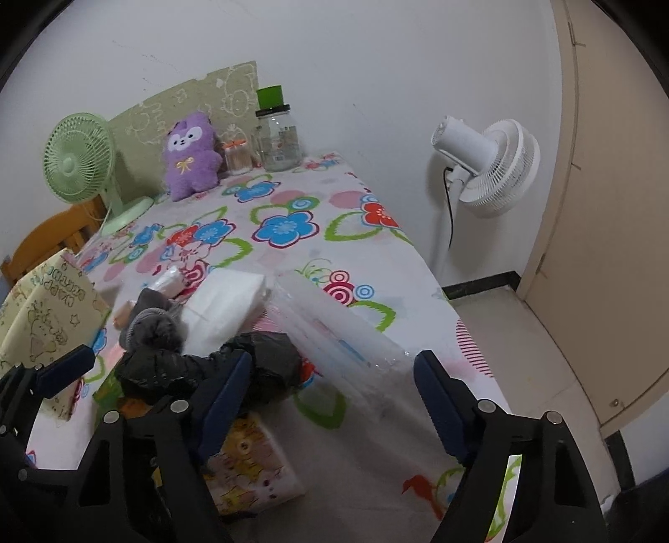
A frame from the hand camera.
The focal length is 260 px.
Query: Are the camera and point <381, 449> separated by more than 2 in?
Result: yes
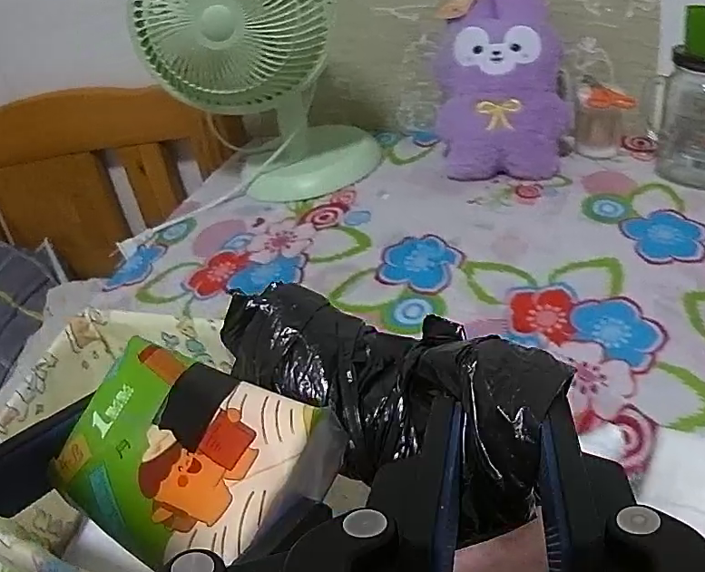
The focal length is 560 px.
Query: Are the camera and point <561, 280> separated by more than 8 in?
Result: yes
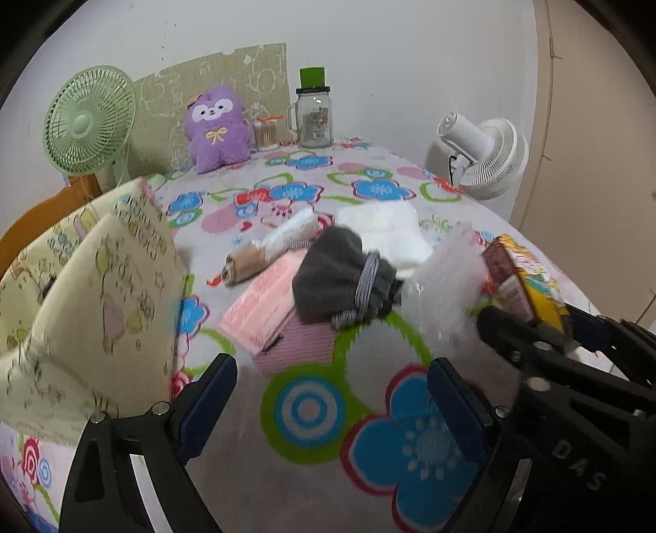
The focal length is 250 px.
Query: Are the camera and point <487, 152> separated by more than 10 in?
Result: yes
